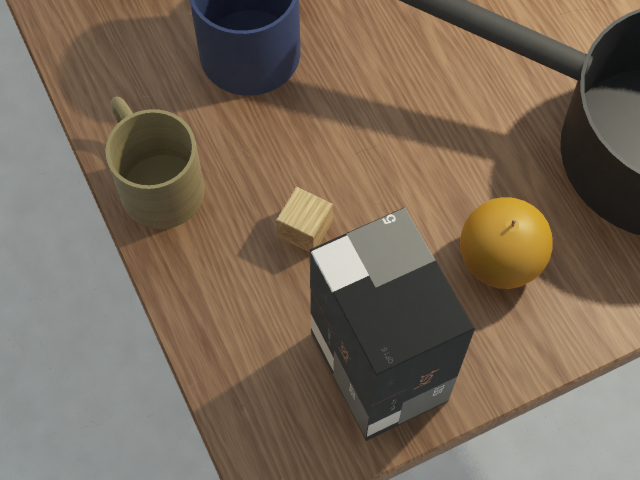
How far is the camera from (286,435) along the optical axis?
885 mm

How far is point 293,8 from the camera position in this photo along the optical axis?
3.063 feet

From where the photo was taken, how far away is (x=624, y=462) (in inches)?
68.59

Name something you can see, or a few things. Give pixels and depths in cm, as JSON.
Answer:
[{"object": "box", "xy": [386, 322], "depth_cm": 74.3}]

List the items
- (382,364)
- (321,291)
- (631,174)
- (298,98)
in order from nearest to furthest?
(382,364) → (321,291) → (631,174) → (298,98)

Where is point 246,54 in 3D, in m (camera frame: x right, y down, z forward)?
(-0.060, -0.153, 0.948)

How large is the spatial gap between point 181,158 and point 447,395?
30.2 centimetres

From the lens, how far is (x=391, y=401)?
2.653ft

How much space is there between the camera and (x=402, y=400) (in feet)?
2.695

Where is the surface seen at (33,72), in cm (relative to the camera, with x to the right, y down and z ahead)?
(-50.2, -29.4, 202.1)

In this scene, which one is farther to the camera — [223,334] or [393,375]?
[223,334]

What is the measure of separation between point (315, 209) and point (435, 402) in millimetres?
181

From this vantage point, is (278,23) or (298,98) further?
(298,98)

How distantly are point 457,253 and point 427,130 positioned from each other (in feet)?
0.384

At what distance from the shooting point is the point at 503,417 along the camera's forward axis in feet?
2.933

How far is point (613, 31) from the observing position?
0.934 m

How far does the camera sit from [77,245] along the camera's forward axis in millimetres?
1887

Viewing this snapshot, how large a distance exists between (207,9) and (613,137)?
367mm
